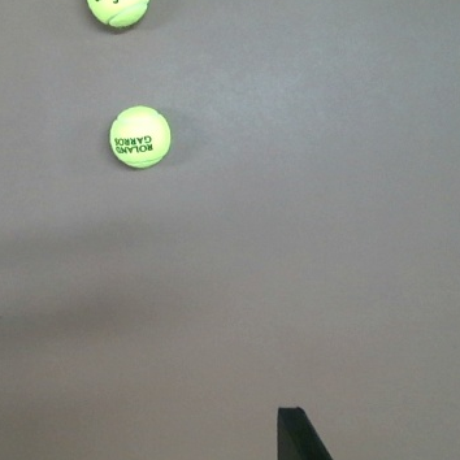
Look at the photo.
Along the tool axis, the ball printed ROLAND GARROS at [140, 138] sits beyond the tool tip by 39.7 cm.
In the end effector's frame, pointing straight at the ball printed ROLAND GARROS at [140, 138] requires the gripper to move up.
